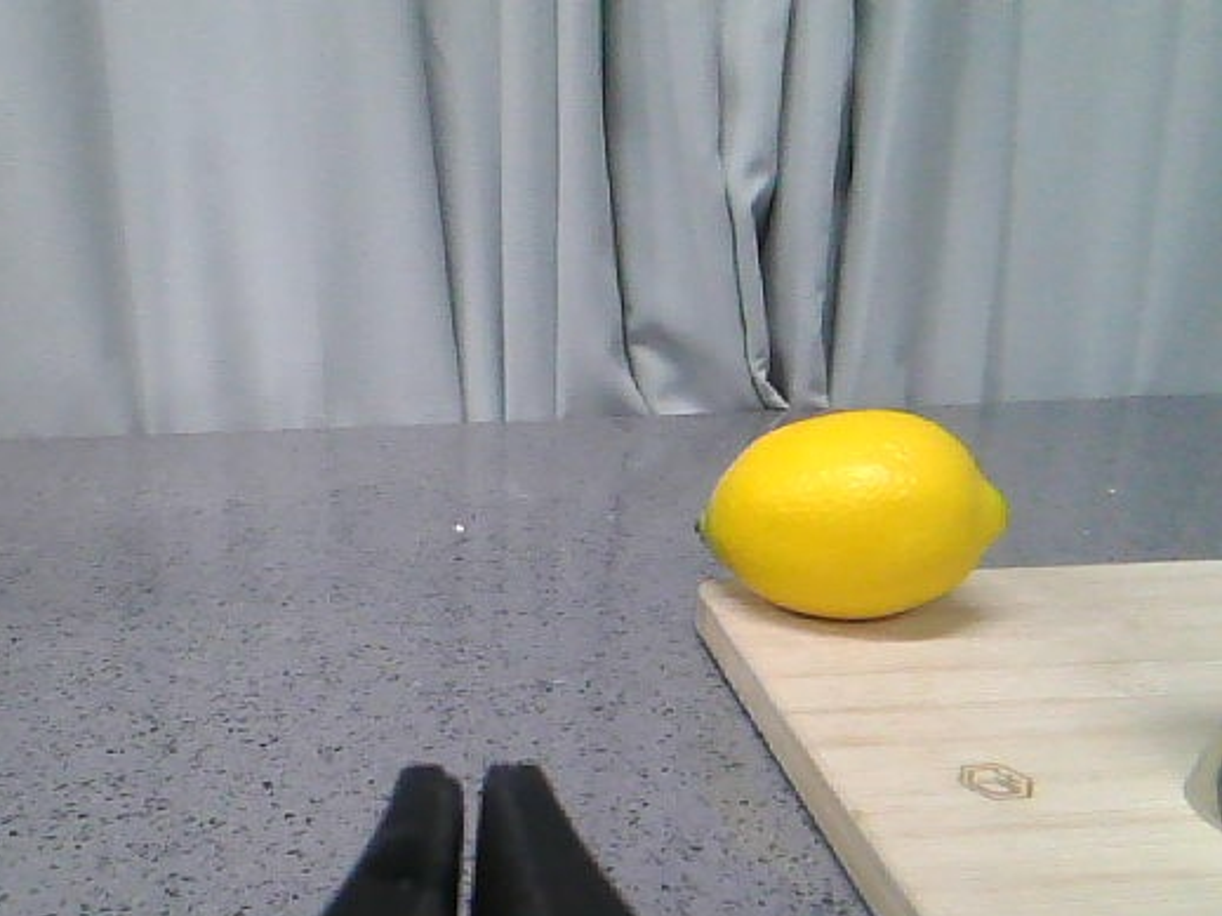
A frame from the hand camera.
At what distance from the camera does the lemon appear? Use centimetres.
34.5 cm
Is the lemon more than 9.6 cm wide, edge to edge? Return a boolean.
false
